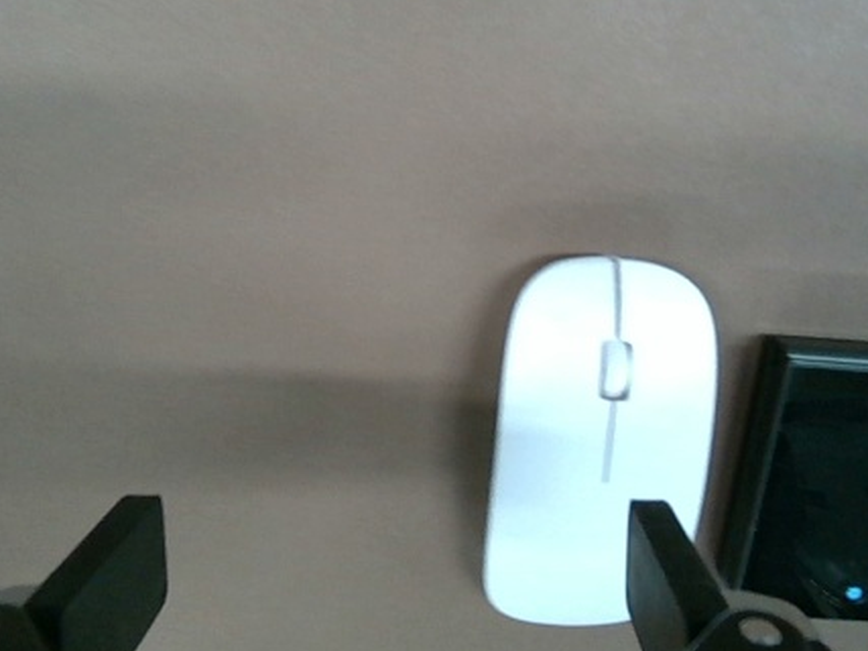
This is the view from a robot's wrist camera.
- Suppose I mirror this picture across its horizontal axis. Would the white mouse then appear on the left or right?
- right
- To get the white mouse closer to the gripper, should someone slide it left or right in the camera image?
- left
